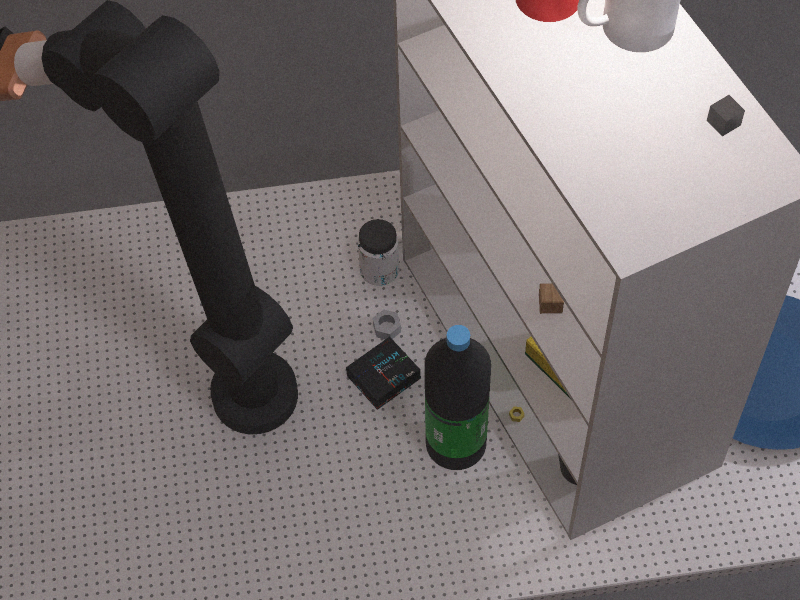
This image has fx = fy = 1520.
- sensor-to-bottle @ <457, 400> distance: 2.0m.
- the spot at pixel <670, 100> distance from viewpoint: 1.6m.
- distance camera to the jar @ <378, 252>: 2.3m.
